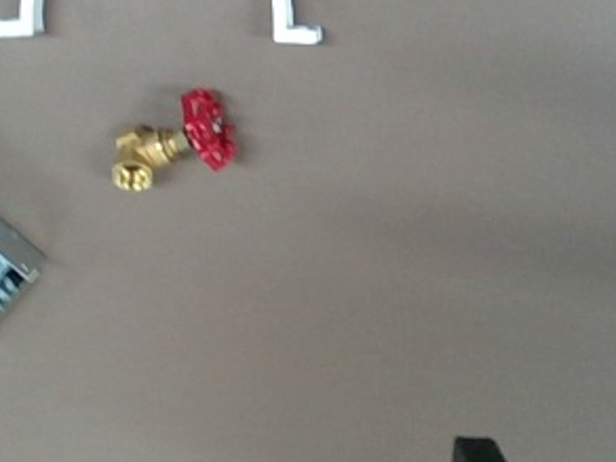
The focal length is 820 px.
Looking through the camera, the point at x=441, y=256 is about 54.6 cm away.
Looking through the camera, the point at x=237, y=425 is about 59.0 cm away.
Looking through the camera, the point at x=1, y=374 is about 58.0 cm away.
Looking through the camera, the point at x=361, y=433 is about 59.0 cm away.
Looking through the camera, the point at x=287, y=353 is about 57.1 cm away.
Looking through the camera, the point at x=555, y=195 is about 53.2 cm away.
